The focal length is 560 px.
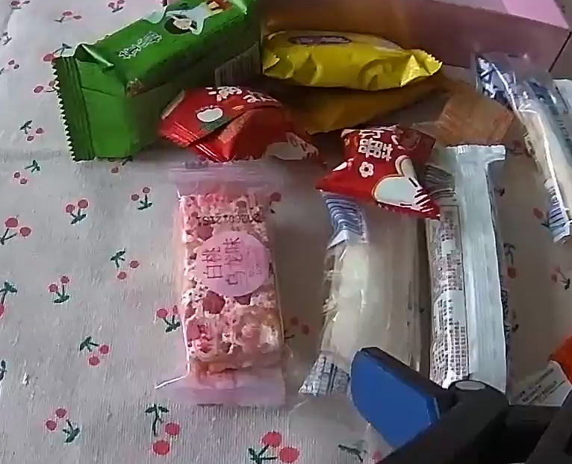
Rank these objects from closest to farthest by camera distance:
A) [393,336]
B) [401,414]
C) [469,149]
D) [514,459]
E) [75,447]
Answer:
[514,459] → [401,414] → [75,447] → [393,336] → [469,149]

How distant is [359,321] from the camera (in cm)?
20.6

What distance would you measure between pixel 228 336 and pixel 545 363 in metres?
0.148

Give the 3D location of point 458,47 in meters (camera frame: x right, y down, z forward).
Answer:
(0.108, -0.109, 0.312)

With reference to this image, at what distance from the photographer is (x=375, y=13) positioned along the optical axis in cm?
29.1

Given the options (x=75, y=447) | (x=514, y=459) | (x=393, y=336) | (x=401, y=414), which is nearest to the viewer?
(x=514, y=459)

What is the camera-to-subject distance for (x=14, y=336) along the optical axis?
0.202 m

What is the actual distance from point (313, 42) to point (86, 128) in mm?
119

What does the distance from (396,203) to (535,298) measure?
0.300ft

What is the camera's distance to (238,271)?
20.2 centimetres

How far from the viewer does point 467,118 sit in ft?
0.903

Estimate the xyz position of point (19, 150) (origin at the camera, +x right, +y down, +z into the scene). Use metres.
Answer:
(-0.131, -0.041, 0.251)

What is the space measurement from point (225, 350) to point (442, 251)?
10.1 centimetres

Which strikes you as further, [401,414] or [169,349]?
[169,349]

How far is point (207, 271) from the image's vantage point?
0.201 m

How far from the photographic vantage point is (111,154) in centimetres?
24.7

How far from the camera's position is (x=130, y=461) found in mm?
184

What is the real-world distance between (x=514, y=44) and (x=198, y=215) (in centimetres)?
22.8

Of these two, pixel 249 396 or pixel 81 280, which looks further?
pixel 81 280

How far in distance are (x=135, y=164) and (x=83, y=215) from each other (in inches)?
1.42

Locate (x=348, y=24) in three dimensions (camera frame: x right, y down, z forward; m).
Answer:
(0.038, -0.115, 0.297)

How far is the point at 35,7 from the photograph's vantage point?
310 mm

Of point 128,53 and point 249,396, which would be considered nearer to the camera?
point 249,396
